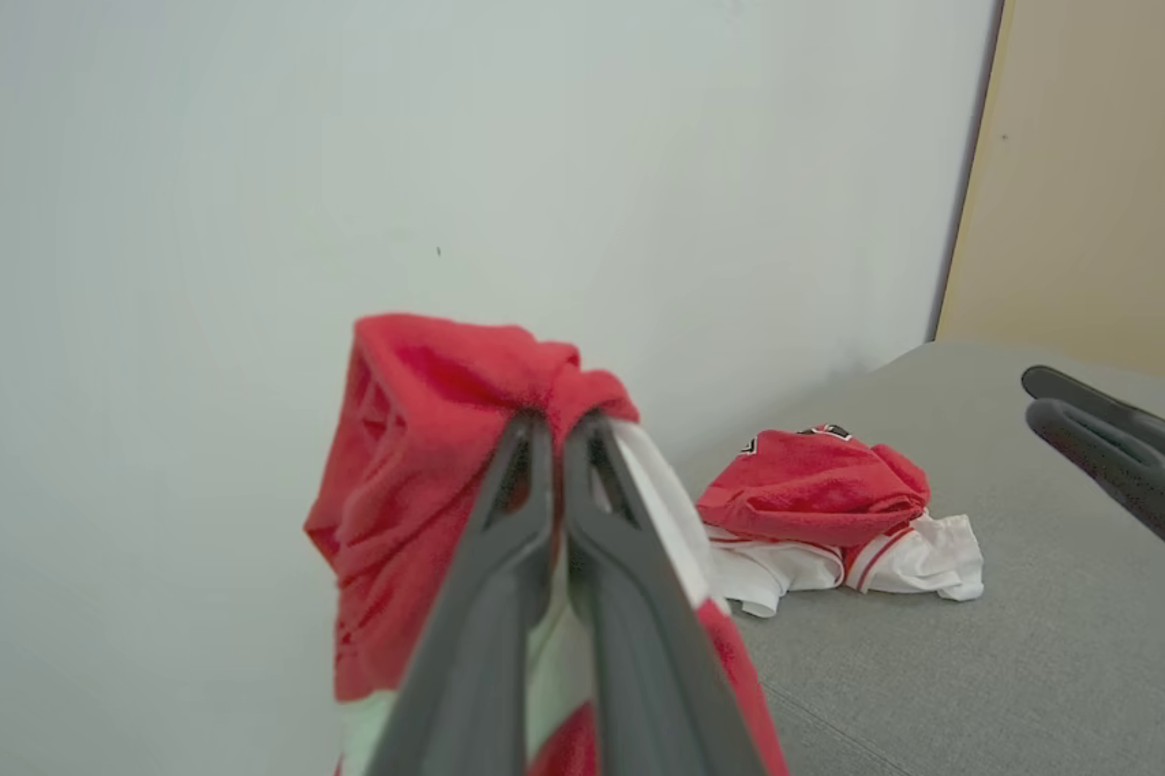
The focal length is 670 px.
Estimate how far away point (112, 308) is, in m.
0.426
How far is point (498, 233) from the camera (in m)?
0.631
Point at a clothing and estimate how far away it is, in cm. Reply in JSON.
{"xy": [445, 377], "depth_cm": 10.3}
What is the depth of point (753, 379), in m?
1.055
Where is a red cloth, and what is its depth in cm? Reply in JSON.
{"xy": [820, 490], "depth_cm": 51.3}
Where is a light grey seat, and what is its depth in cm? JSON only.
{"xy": [1038, 711], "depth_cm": 41.9}
